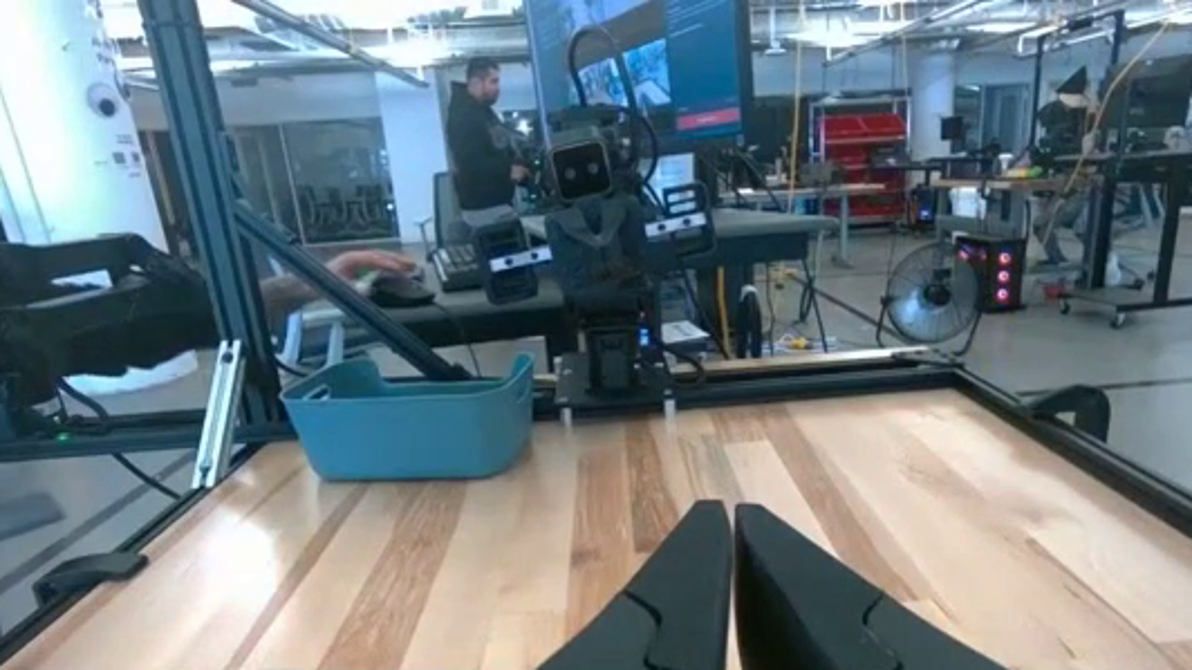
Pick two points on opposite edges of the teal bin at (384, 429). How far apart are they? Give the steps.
True size ≈ 19.7 cm
Edge pixels: (292, 421), (532, 417)
Size in pixels = √((532 - 292)² + (421 - 417)²) = 240 px
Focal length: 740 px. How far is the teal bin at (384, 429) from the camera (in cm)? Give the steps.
Distance = focal length × true size / size in pixels = 740 × 19.7 / 240 = 60.7 cm
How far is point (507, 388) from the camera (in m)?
0.620
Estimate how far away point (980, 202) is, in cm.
429.4
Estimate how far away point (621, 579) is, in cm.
46.5
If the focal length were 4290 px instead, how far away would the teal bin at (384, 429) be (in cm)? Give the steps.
Distance = focal length × true size / size in pixels = 4290 × 19.7 / 240 = 352.1 cm
